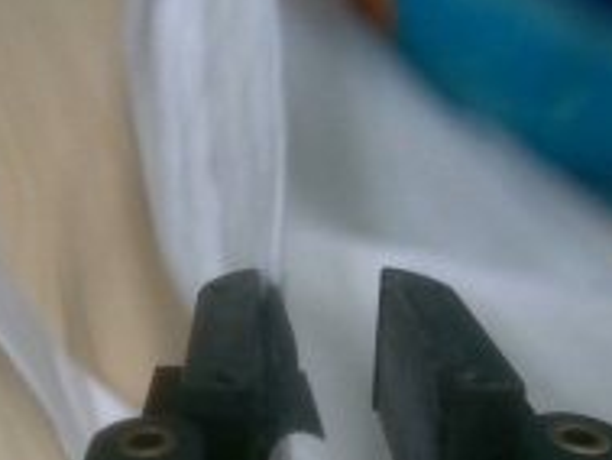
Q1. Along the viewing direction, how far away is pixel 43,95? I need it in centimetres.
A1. 24.2 cm

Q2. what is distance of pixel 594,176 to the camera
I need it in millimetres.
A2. 182 mm

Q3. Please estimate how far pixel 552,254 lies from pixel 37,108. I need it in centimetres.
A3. 17.1 cm

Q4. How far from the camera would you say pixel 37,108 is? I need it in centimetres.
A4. 23.9 cm

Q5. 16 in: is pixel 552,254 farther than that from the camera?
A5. no

